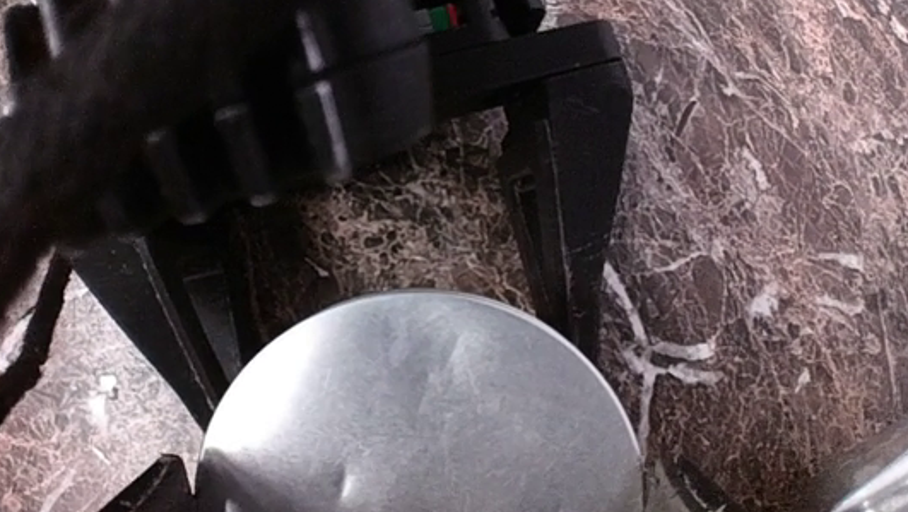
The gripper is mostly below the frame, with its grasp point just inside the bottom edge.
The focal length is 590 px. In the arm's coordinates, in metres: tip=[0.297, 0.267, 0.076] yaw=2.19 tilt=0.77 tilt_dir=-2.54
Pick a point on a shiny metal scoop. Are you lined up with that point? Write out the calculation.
Shiny metal scoop: pixel (419, 447)
Spot straight below the gripper: (418, 494)
Gap right in the image ≈ 0.000 m
Gap up in the image ≈ 0.009 m
Image right, in the arm's axes = (cos(yaw), sin(yaw)) = (cos(2.19), sin(2.19)) = (-0.580, 0.814)
Image up, in the arm's axes = (-sin(yaw), cos(yaw)) = (-0.814, -0.580)
Move = gap right × image right + gap up × image up = 0.000 × (-0.580, 0.814) + 0.009 × (-0.814, -0.580) = (-0.007, -0.005) m
Goal = tip + move = (0.297, 0.267) + (-0.007, -0.005) = (0.290, 0.262) m
Distance to move = √((-0.007)² + (-0.005)²) = 0.009 m
Lined up (within 0.02 m)? 0.009 < 0.02, so yes
